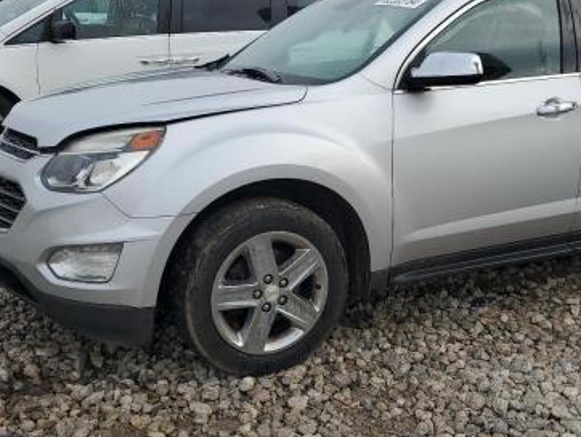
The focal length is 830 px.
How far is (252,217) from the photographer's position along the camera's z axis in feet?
11.2

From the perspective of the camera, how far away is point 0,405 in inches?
136

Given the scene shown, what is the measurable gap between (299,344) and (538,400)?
1.06 meters

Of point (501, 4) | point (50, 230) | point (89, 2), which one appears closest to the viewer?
point (50, 230)

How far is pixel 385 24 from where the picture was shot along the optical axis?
4.03 metres

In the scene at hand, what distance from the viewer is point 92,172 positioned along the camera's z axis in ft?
11.0

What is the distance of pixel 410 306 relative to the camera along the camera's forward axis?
4.45m

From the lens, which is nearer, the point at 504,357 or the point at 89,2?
the point at 504,357

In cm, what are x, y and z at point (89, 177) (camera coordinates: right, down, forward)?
(-79, -16, 335)

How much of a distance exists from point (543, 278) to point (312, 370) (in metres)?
1.84

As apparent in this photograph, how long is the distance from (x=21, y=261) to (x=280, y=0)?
16.8 ft

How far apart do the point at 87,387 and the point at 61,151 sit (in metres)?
0.99

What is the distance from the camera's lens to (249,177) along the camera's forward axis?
3.38m

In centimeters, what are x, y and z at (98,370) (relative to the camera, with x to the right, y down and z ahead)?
(-84, 67, 376)

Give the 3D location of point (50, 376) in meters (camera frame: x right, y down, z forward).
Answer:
(-1.03, 0.68, 3.71)

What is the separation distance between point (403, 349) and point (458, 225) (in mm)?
653

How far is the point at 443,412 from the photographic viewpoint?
340cm

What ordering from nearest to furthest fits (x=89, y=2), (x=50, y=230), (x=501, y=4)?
(x=50, y=230), (x=501, y=4), (x=89, y=2)

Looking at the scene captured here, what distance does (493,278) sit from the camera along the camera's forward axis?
484cm

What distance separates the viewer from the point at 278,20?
7.97 m

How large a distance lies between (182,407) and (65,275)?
707 millimetres

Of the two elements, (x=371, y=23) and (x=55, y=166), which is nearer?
(x=55, y=166)
